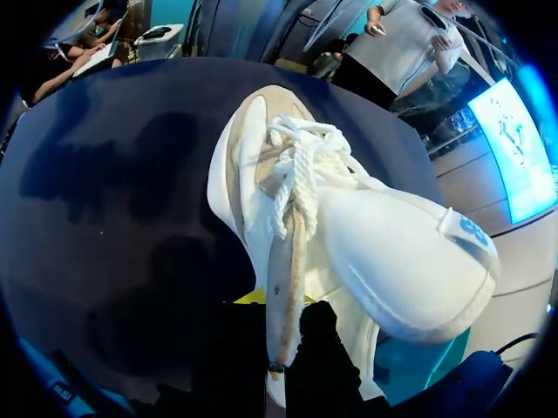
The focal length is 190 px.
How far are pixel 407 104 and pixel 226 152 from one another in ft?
8.084

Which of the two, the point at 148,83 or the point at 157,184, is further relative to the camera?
the point at 148,83

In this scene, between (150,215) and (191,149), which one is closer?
(150,215)

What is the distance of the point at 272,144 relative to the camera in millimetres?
102

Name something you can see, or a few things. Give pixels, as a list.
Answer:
- shoe (367, 235)

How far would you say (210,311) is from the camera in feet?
0.589

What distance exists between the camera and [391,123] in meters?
0.482

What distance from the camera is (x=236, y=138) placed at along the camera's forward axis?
11.7 centimetres

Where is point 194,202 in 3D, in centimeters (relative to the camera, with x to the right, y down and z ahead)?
(-10.0, -1.3, 20.8)

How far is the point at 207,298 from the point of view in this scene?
0.600 feet

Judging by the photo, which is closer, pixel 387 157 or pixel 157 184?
pixel 157 184

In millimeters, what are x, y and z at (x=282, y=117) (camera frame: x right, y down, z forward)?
(4, -59, 102)

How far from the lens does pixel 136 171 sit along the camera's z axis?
0.187 m

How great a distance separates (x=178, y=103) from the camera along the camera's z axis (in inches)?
9.20

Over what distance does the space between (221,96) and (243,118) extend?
0.718 feet

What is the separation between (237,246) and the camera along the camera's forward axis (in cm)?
21.2

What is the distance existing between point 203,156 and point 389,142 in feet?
1.570

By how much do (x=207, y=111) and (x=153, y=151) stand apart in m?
0.109
